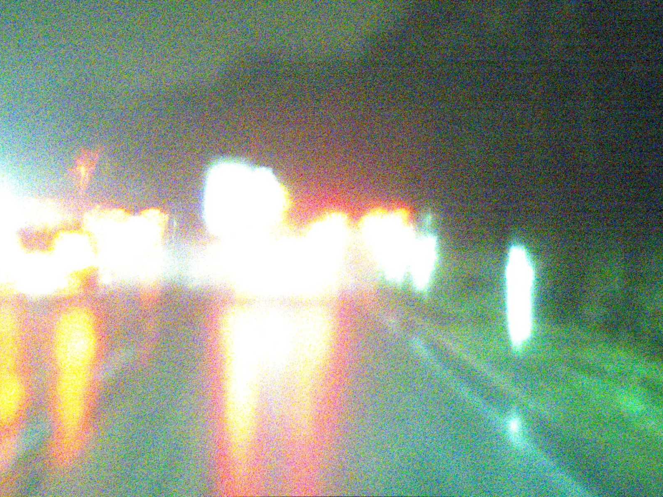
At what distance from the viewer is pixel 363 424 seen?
1077 cm

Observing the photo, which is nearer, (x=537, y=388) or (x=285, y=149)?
(x=537, y=388)

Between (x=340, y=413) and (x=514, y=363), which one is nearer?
(x=340, y=413)

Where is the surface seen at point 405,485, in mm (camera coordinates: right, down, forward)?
(432, 1379, 8321)

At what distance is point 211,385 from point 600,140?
74.0 ft

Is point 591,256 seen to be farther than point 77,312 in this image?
Yes

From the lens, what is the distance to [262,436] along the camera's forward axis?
973cm

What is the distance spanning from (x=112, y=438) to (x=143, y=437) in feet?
0.72

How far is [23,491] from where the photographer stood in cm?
796

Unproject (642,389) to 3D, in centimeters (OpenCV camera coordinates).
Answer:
(263, 119, 1200)

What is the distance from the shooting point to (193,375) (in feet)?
46.0

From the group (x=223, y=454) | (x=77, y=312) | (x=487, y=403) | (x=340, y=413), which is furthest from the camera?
(x=77, y=312)

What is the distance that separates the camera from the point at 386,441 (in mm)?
9854

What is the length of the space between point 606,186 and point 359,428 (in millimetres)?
24181

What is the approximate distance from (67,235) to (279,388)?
4.31 m

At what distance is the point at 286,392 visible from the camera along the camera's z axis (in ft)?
78.1

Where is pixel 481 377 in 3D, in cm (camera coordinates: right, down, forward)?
(151, 129, 1423)

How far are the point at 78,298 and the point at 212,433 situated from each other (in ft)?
43.0

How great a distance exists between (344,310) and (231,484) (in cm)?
1565

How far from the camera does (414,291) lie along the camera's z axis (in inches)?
1139

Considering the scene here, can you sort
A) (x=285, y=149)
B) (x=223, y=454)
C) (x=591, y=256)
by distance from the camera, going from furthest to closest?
(x=285, y=149) > (x=591, y=256) > (x=223, y=454)

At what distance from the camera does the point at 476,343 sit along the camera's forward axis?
17.0 meters

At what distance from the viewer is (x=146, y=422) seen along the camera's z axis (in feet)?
34.6
